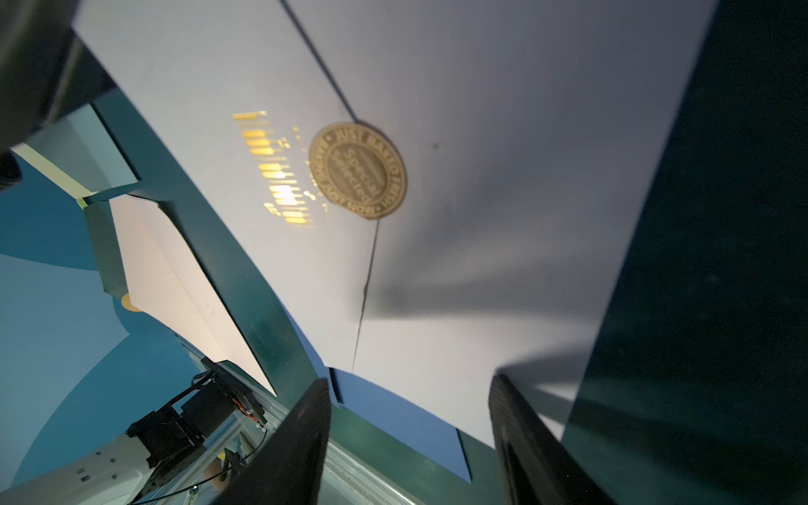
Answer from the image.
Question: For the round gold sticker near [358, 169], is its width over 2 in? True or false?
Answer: false

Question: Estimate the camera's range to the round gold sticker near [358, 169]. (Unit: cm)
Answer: 8.2 cm

